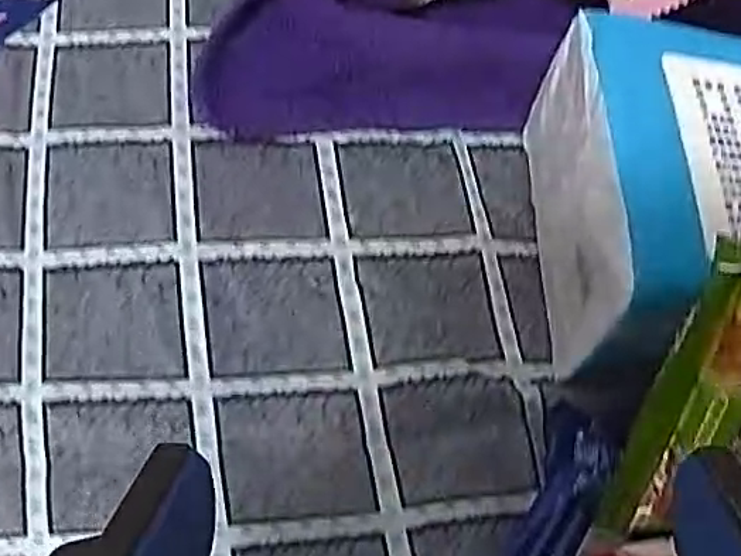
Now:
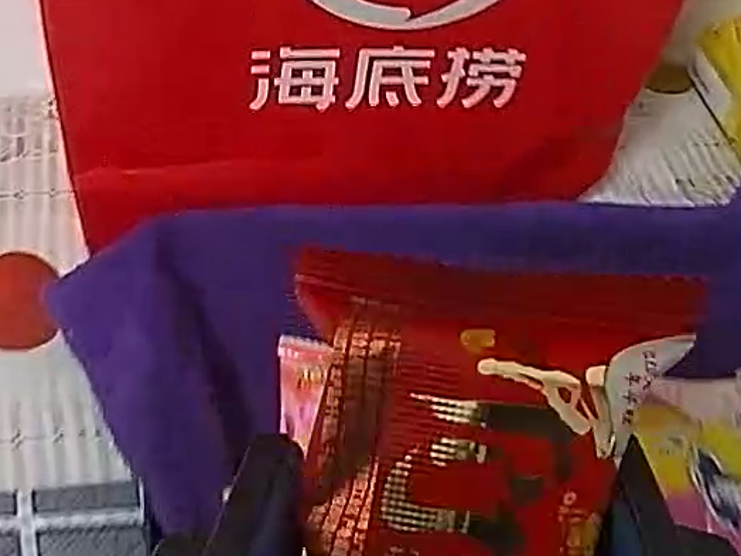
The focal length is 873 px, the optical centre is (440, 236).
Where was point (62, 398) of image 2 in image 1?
out of view
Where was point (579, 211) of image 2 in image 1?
out of view
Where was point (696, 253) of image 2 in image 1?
out of view
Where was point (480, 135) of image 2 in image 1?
out of view
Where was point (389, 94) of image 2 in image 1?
out of view
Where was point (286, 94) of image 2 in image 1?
out of view
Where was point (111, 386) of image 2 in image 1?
out of view
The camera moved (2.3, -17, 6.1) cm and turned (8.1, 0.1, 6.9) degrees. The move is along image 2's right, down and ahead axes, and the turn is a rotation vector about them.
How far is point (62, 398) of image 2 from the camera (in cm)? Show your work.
In image 1: out of view, so can't triangulate
Depth by eye ≈ 28.8 cm
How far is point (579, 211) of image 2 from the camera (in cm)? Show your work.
In image 1: out of view, so can't triangulate
Depth by eye ≈ 34.6 cm
